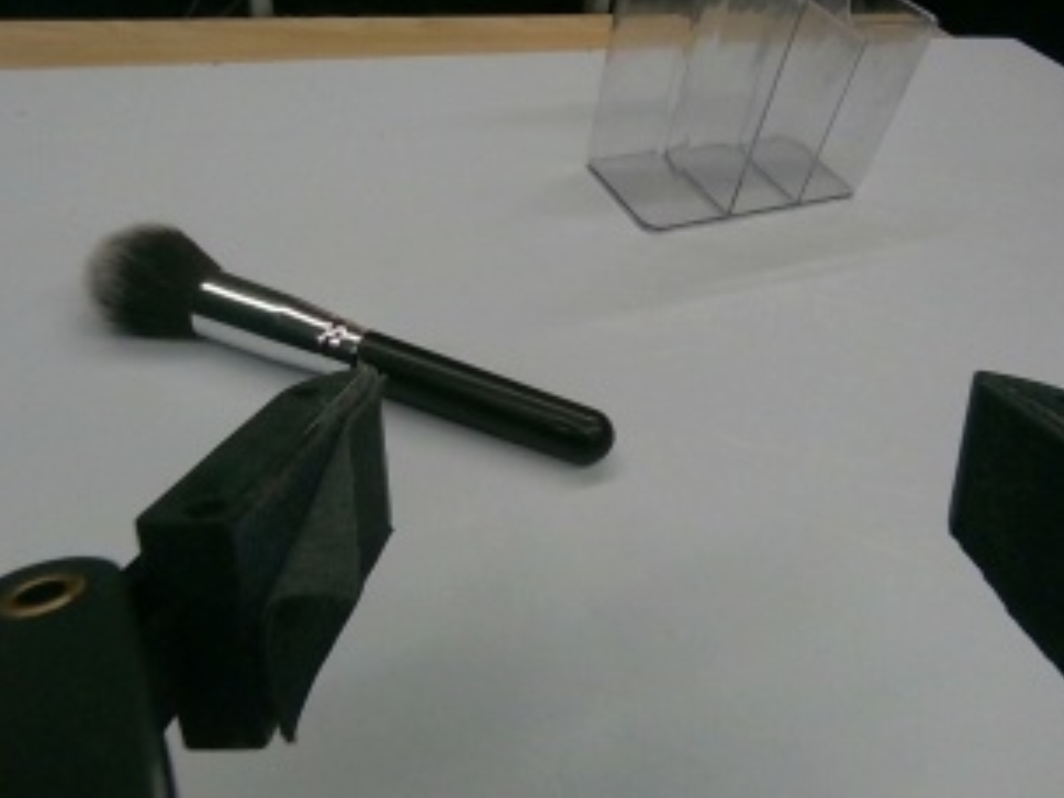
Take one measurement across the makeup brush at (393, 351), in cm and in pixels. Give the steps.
True size ≈ 15.2 cm
Opposite edges: (93, 263), (596, 411)
Apparent size = sqrt((596 - 93)^2 + (411 - 263)^2) = 524 px
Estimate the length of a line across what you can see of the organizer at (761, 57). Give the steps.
True size ≈ 13.3 cm
Opposite edges: (600, 94), (901, 94)
Apparent size = 901 - 600 = 301 px
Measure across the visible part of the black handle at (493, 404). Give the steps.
True size ≈ 7.8 cm
Opposite edges: (359, 356), (609, 446)
Apparent size = sqrt((609 - 359)^2 + (446 - 356)^2) = 266 px
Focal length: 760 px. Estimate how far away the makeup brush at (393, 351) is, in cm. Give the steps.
Depth = focal length * true size / apparent size = 760 * 15.2 / 524 = 22.0 cm
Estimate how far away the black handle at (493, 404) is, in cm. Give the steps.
Depth = focal length * true size / apparent size = 760 * 7.8 / 266 = 22.3 cm
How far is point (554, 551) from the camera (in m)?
0.204
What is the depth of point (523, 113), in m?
0.375
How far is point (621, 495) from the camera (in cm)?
22.2
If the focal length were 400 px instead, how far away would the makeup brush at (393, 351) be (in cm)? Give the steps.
Depth = focal length * true size / apparent size = 400 * 15.2 / 524 = 11.6 cm
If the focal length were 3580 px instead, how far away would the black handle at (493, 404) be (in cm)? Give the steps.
Depth = focal length * true size / apparent size = 3580 * 7.8 / 266 = 105.0 cm
